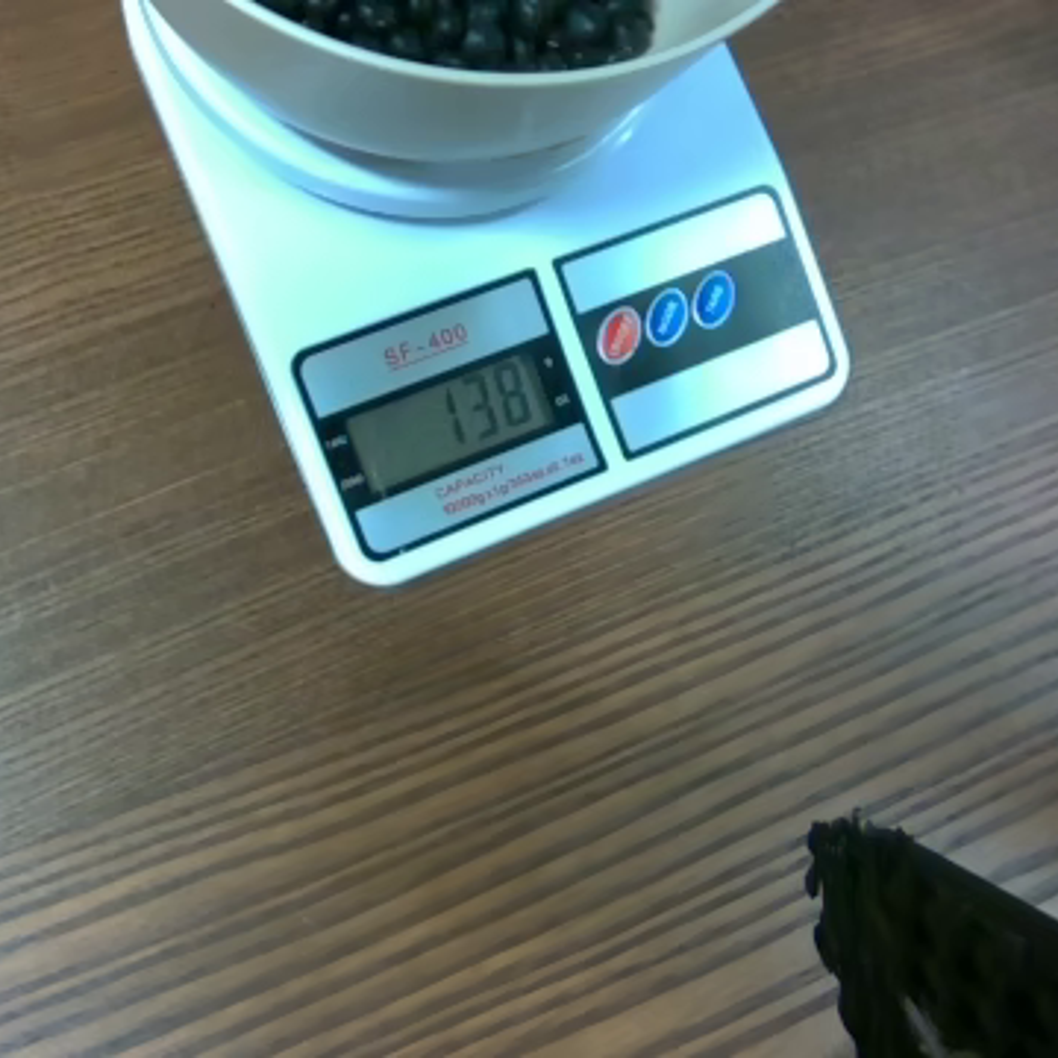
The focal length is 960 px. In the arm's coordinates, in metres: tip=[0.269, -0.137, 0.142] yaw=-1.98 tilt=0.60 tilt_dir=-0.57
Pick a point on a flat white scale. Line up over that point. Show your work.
Flat white scale: pixel (486, 295)
Going straight down, the gripper lands at: (329, 739)
Offset right in the image ≈ 0.036 m
Offset up in the image ≈ 0.113 m
Image right, in the arm's axes = (cos(yaw), sin(yaw)) = (cos(-1.98), sin(-1.98)) = (-0.398, -0.917)
Image up, in the arm's axes = (-sin(yaw), cos(yaw)) = (0.917, -0.398)
Move = offset right * image right + offset up * image up = 0.036 * (-0.398, -0.917) + 0.113 * (0.917, -0.398) = (0.089, -0.078) m
Goal = tip + move = (0.269, -0.137) + (0.089, -0.078) = (0.358, -0.215) m
Distance to move = sqrt(0.089^2 + (-0.078)^2) = 0.118 m
Lined up before the move (within 0.02 m)? 0.118 >= 0.02, so no
